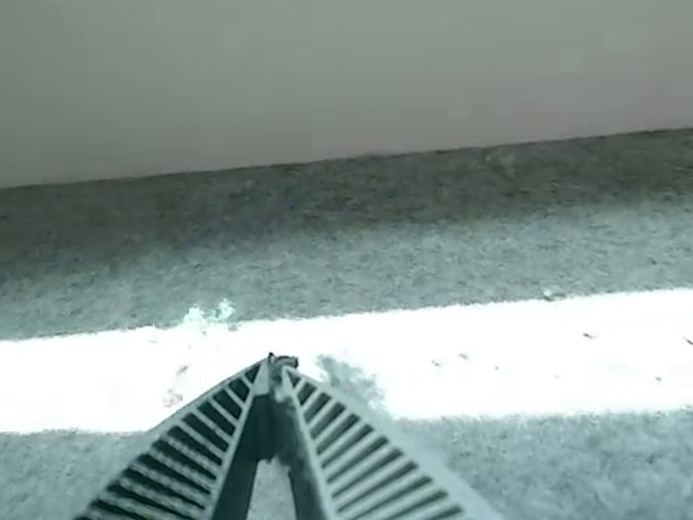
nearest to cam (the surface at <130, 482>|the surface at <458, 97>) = The surface at <130, 482>
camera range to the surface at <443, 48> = 42.7 centimetres
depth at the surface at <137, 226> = 40.8 centimetres
